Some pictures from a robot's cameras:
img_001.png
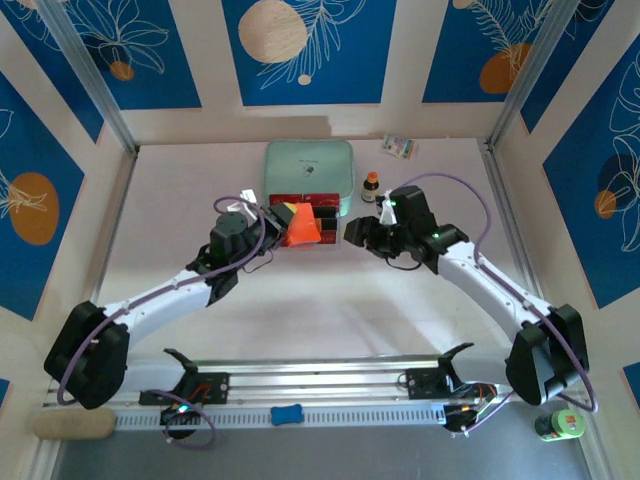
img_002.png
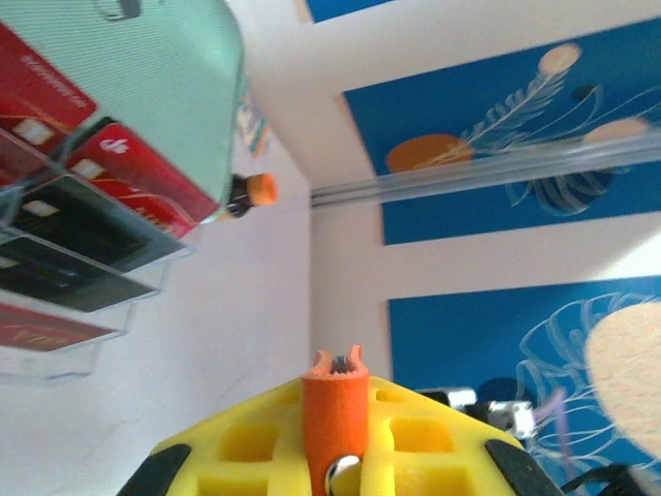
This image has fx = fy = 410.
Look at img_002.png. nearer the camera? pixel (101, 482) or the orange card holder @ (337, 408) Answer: The orange card holder @ (337, 408).
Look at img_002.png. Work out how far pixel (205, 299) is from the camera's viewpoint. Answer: 0.427 m.
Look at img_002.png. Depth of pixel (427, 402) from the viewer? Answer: 0.077 m.
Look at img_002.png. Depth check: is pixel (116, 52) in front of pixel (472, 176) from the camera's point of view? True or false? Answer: True.
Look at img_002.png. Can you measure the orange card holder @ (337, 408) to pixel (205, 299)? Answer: 0.394 m.
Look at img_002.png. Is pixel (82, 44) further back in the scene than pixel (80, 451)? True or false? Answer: False.
